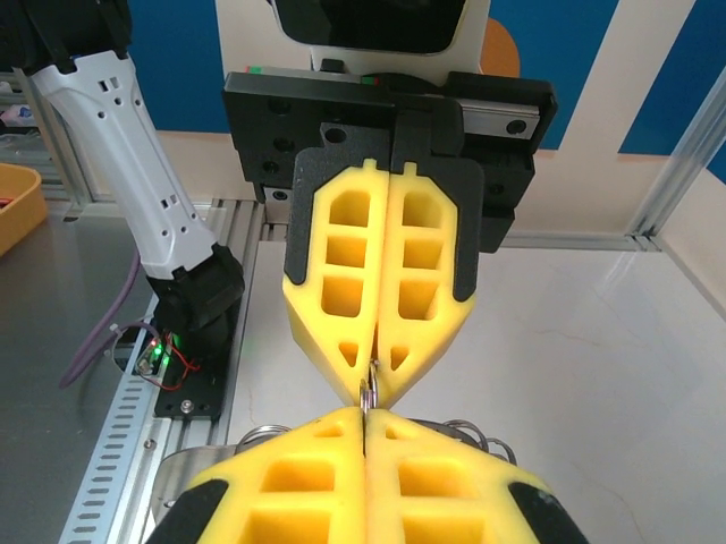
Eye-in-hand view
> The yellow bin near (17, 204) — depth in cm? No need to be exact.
62 centimeters.
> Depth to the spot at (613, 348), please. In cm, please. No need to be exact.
60 centimeters.
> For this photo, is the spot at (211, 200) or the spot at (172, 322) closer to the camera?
The spot at (172, 322).
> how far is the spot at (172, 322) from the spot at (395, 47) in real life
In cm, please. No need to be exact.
40 centimeters.
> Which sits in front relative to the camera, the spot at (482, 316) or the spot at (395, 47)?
The spot at (395, 47).
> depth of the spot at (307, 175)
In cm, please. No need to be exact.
12 centimeters.
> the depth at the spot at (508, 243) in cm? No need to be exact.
80 centimeters.
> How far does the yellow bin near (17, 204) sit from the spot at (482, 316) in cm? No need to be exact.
67 centimeters.
